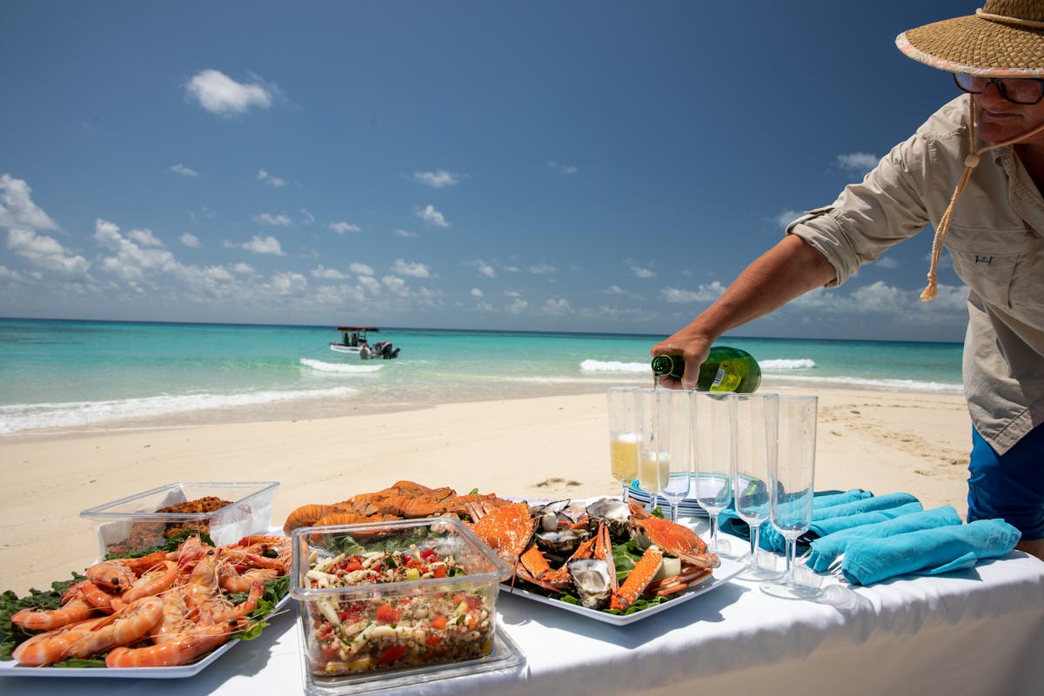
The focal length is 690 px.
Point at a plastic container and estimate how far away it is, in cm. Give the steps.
Position in the image: (395, 605)
Edges: (301, 610), (495, 595)
Span in the image = sqrt((495 - 301)^2 + (610 - 595)^2) = 195 px
Actual span: about 16.9 cm
Distance from the camera = focal length * actual span / span in the image = 690 * 16.9 / 195 = 59.8 cm
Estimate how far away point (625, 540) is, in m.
0.803
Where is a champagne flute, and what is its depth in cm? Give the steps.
Position in the image: (793, 490)
Edges: (788, 598), (797, 398)
Span in the image = sqrt((797 - 788)^2 + (598 - 398)^2) = 200 px
Actual span: about 21.1 cm
Distance from the camera = focal length * actual span / span in the image = 690 * 21.1 / 200 = 72.8 cm
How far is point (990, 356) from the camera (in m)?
1.158
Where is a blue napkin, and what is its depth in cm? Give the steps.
Position in the image: (927, 551)
Edges: (841, 565), (1019, 534)
Span in the image = sqrt((1019 - 841)^2 + (565 - 534)^2) = 181 px
Actual span: about 21.5 cm
Distance from the camera = focal length * actual span / span in the image = 690 * 21.5 / 181 = 82.0 cm
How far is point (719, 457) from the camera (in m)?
0.803
